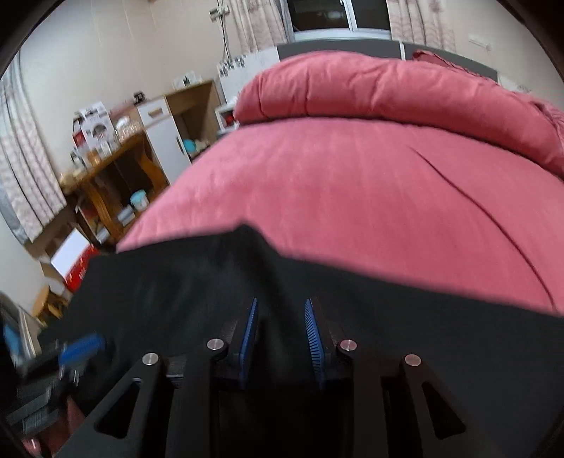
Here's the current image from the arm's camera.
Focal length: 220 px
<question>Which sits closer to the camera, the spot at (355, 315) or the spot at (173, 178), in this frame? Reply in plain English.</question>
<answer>The spot at (355, 315) sits closer.</answer>
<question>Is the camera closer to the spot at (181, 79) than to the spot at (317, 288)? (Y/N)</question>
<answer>N</answer>
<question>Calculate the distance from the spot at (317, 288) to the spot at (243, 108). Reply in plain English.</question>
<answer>Around 61.4 centimeters, point to point.</answer>
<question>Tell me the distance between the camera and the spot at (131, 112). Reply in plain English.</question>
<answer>Estimated at 89.4 centimeters.</answer>
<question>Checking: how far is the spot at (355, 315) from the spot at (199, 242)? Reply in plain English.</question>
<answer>Roughly 15.8 centimeters in a straight line.</answer>
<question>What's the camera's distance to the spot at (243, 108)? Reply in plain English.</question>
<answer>Roughly 55.3 centimeters.</answer>
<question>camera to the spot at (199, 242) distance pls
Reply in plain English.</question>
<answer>I'd say 20.7 centimeters.</answer>
